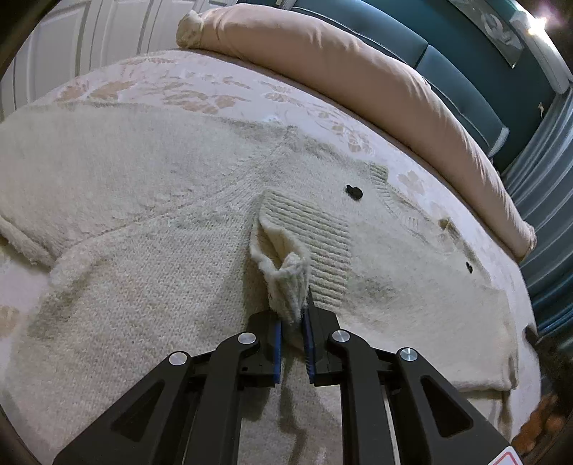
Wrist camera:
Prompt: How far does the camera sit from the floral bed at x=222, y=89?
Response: ~23.3 cm

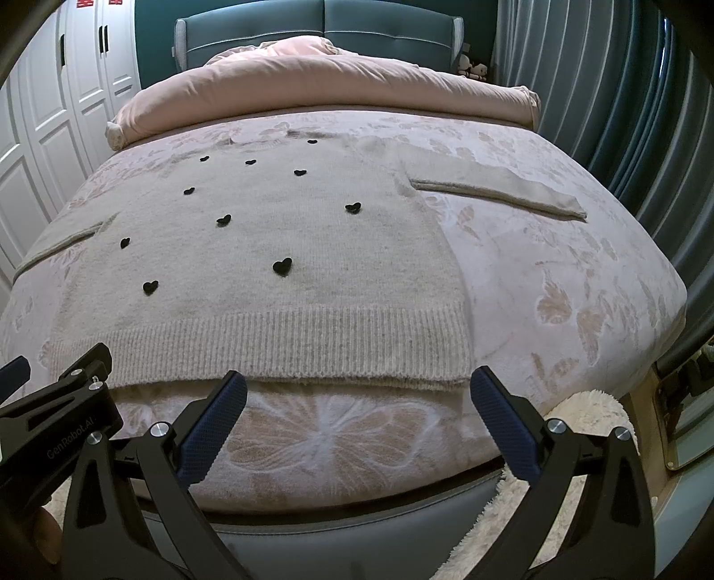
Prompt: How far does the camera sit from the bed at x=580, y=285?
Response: ~27.5 cm

